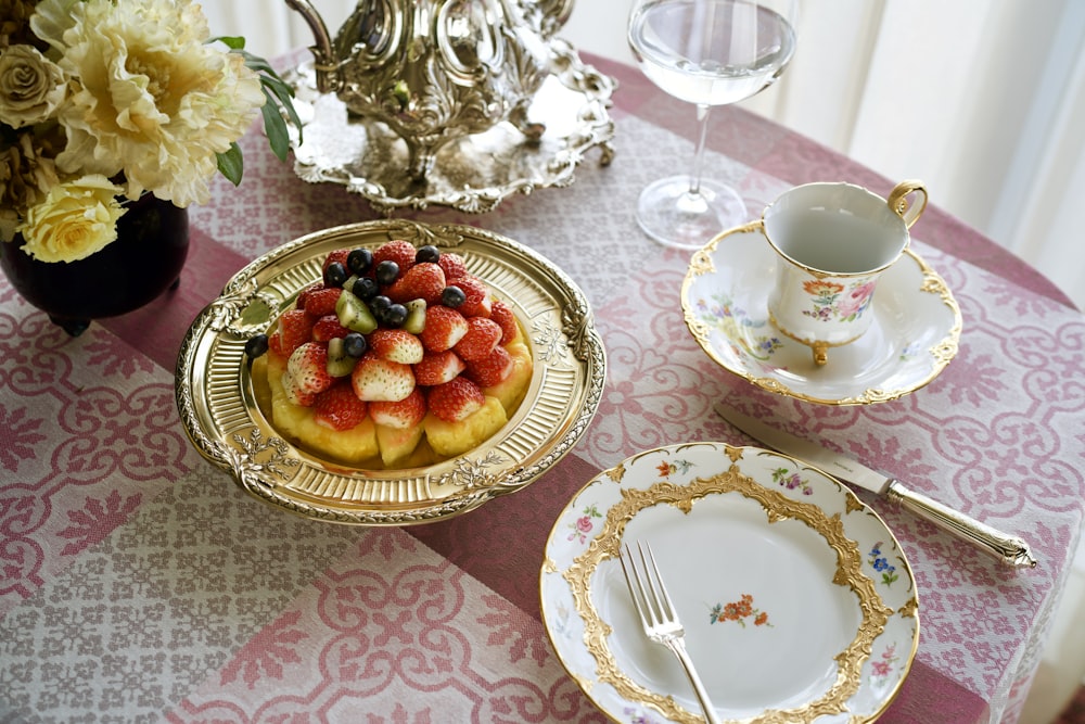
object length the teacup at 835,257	0.108 m.
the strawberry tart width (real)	0.144 m.
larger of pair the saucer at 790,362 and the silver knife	The silver knife.
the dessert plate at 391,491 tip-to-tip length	0.228 m.
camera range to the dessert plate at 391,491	0.771 m.
